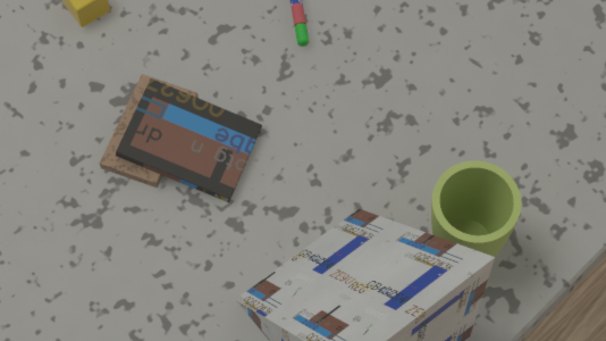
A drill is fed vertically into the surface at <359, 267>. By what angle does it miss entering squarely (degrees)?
51

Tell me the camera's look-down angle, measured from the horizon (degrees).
65

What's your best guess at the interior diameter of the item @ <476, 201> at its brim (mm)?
41

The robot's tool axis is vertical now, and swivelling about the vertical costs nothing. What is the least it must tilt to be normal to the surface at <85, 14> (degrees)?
90

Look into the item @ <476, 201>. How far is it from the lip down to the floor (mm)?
59

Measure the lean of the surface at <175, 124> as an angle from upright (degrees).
81

